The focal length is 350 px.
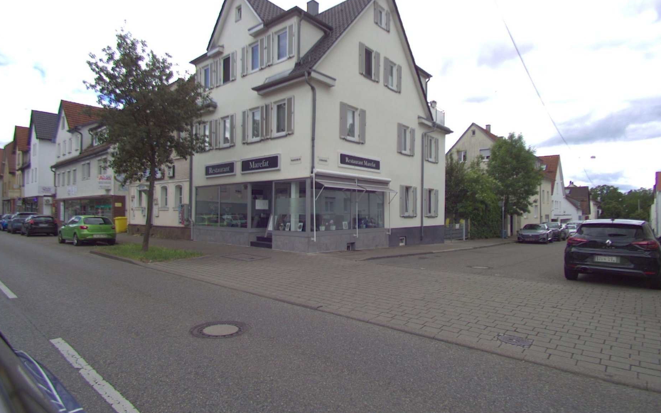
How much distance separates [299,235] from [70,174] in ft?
98.9

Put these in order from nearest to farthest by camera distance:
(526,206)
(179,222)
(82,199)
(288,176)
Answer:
(288,176) < (179,222) < (82,199) < (526,206)

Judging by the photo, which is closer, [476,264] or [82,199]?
[476,264]

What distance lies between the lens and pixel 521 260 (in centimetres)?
1248

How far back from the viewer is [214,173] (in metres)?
16.4

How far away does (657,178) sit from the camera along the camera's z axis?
5375cm

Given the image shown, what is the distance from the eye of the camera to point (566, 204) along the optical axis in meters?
66.7

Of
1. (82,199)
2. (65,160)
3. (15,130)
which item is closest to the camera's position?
(82,199)

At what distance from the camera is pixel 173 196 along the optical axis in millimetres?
18949

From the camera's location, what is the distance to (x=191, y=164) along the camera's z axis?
58.2 ft

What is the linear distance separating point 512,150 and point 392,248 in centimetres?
1941

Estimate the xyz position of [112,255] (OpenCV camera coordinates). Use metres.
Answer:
(-7.63, 1.66, 12.39)

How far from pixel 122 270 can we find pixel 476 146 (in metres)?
36.0

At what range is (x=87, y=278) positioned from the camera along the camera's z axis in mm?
8150

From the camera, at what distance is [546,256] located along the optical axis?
14636 mm

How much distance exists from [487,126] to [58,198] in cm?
4612

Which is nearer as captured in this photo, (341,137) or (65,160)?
(341,137)

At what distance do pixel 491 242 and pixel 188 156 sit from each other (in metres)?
19.0

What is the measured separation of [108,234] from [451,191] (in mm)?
21307

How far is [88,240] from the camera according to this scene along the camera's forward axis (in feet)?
53.9

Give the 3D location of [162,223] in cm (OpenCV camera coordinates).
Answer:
(-938, 92, 1974)

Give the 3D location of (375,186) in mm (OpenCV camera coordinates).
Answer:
(1912, -839, 15170)

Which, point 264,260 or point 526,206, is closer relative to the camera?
point 264,260
